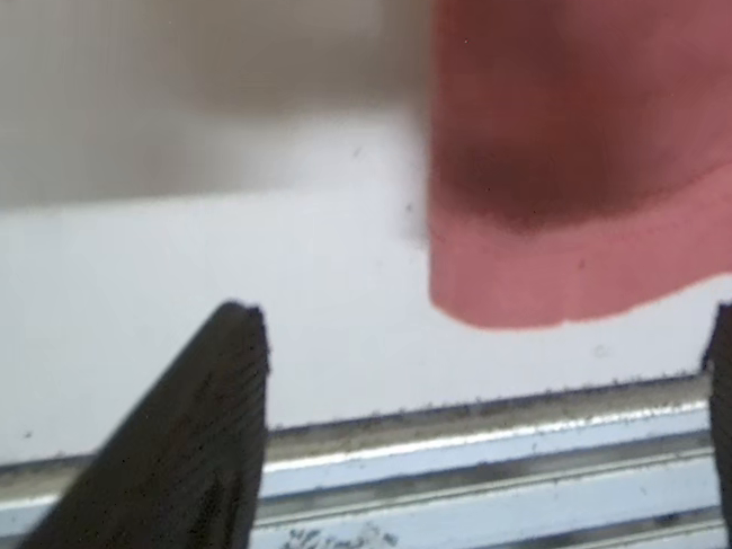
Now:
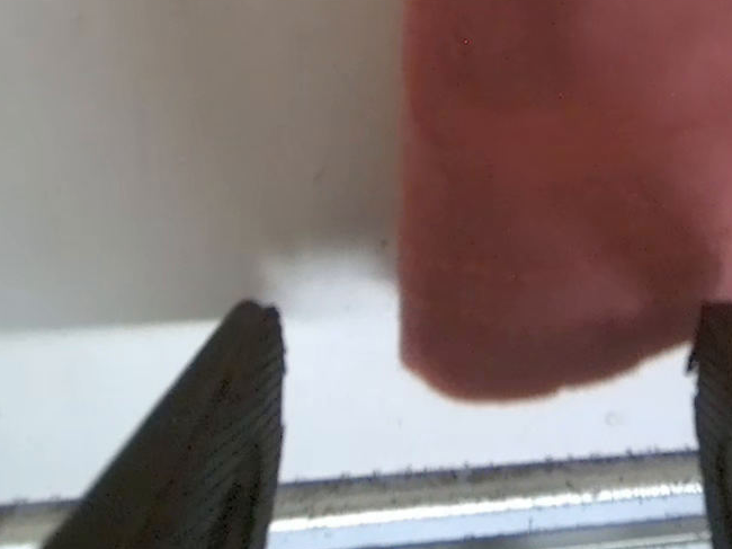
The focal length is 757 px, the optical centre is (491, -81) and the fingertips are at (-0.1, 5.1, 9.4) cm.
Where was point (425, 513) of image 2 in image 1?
[444, 443]
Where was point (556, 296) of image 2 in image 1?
[551, 242]
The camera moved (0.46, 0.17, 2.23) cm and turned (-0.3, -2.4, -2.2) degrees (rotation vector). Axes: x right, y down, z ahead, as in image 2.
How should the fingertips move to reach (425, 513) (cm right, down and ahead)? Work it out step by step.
In image 1: (444, 443)
Lens distortion: small
Without the rotation = (444, 443) rotated by (0.3, 2.4, 2.2) degrees = (456, 434)
Parallax in y = 434 - 513 = -79 px
Pixels from centre = 434 - (-81) = 515 px
Depth = (focal length · move down - pixels from centre · move ahead) / parallax = (757 · 0.17 - 515 · 2.23) / (-79) = (128.69 - 1148.45) / (-79) = -1019.76 / (-79) = 12.9 cm
Right of the camera ≈ -1.1 cm
Down from the camera ≈ 9.5 cm
From the fingertips = (right, down, depth) - fingertips = (-1.1, 9.5, 12.9) - (-0.1, 5.1, 9.4) = (-1.0, 4.4, 3.5) cm
Is that point where the fingertips would close? no
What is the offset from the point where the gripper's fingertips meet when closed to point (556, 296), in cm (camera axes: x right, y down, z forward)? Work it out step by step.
In image 1: (551, 242)
Lens distortion: small
Without the rotation = (551, 242) rotated by (0.3, 2.4, 2.2) degrees = (570, 241)
Parallax in y = 241 - 296 = -55 px
Pixels from centre = 241 - (-81) = 322 px
Depth = (focal length · move down - pixels from centre · move ahead) / parallax = (757 · 0.17 - 322 · 2.23) / (-55) = (128.69 - 718.06) / (-55) = -589.37 / (-55) = 10.7 cm
Right of the camera ≈ 0.9 cm
Down from the camera ≈ 5.0 cm
From the fingertips = (right, down, depth) - fingertips = (0.9, 5.0, 10.7) - (-0.1, 5.1, 9.4) = (1.0, -0.1, 1.3) cm
Is that point where the fingertips would close? maybe
